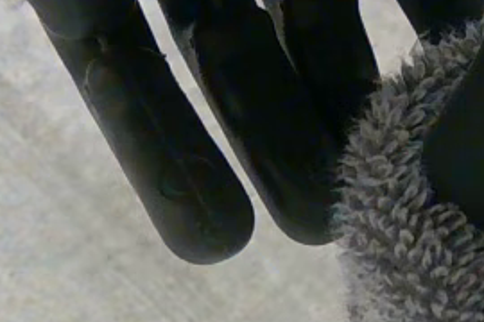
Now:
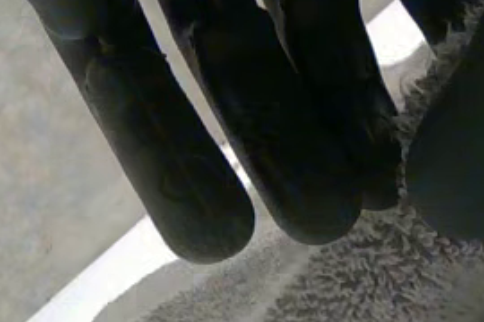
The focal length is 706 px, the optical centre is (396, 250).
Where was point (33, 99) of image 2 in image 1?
out of view
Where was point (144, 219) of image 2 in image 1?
out of view
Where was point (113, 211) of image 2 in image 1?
out of view
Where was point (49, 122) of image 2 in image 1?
out of view
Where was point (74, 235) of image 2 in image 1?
out of view
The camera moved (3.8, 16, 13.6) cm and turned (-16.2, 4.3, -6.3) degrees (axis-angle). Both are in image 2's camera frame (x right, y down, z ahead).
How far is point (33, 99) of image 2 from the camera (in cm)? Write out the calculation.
Same point in image 1: out of view, so can't triangulate
Depth by eye ~ 58.6 cm
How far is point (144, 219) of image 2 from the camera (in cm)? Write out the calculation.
Same point in image 1: out of view, so can't triangulate
Depth by eye ~ 63.3 cm
